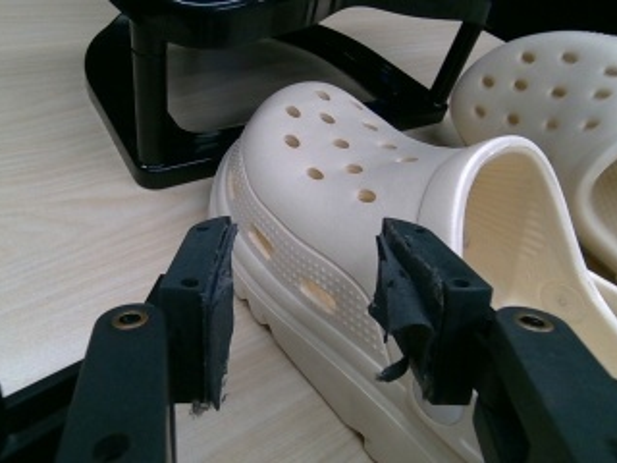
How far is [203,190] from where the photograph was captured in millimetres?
248

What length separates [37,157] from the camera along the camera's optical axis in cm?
23.5

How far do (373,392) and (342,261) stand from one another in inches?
1.89

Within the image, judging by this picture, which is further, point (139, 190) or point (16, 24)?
point (16, 24)

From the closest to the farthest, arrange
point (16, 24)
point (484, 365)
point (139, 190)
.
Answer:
point (484, 365) → point (139, 190) → point (16, 24)

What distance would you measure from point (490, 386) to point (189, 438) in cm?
12.4

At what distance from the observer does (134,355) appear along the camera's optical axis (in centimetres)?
5.8

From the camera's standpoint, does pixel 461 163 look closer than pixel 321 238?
Yes

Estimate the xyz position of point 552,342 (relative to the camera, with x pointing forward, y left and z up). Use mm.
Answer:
(65, -36, -16)

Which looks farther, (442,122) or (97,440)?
(442,122)

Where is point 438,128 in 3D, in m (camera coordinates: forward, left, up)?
(0.365, -0.109, 0.087)

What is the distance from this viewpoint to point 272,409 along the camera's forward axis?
0.555 feet

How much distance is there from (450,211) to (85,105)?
26.4 cm

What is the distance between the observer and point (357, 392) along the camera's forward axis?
155mm

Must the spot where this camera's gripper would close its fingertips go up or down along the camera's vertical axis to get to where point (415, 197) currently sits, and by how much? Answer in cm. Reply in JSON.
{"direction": "up", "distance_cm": 1.9}

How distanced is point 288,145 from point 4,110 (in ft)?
0.666

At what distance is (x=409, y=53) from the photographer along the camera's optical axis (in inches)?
18.76

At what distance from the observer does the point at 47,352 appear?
161 mm

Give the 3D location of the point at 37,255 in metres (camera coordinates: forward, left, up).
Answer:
(0.190, 0.130, -0.012)

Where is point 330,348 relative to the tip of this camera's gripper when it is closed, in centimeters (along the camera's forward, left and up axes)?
(4.8, -0.9, -3.7)

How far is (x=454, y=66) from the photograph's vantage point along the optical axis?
0.339 meters

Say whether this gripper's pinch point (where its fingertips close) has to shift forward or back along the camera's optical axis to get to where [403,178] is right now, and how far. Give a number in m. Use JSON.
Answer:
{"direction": "forward", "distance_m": 0.039}

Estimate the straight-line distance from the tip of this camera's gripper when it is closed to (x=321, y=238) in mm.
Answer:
45

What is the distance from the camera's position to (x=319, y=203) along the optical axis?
0.165 meters

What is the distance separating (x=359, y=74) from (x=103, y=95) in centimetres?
22.8

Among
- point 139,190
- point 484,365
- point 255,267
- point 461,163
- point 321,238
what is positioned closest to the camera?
point 484,365

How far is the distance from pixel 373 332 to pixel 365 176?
0.062 meters
